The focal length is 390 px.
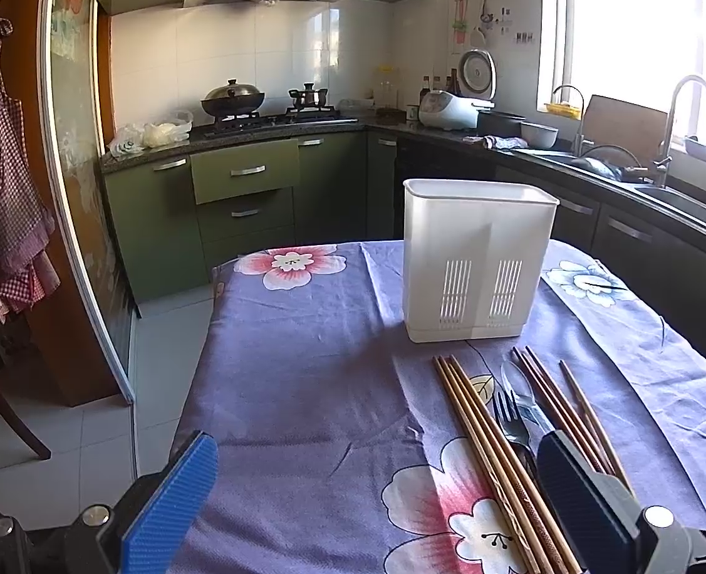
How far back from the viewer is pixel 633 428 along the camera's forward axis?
0.270 m

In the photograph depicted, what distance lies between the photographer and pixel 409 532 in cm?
21.5

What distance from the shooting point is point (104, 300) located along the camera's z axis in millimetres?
1232

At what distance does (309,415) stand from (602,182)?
0.952 meters

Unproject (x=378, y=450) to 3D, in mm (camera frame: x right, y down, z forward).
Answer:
(19, 125, 277)

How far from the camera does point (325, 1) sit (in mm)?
1897

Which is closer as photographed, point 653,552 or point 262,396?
point 653,552

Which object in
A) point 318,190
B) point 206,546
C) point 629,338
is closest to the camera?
point 206,546

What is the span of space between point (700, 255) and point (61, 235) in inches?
65.76

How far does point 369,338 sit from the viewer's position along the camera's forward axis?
0.406 m

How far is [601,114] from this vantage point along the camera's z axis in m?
1.191

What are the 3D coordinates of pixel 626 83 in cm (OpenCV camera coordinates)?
(110.8, -89.6, 114.3)

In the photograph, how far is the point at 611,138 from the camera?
3.752 feet

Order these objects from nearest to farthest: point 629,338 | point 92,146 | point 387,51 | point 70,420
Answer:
point 629,338
point 70,420
point 92,146
point 387,51

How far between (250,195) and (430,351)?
5.059ft

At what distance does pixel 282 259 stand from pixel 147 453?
948 mm

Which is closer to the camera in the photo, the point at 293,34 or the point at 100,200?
the point at 100,200

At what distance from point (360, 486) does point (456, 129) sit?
1608 millimetres

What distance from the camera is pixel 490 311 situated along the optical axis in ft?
1.241

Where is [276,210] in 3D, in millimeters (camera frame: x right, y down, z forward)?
(-370, -374, 1821)

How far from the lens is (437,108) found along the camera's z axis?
5.033 ft

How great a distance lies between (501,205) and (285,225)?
5.421 feet
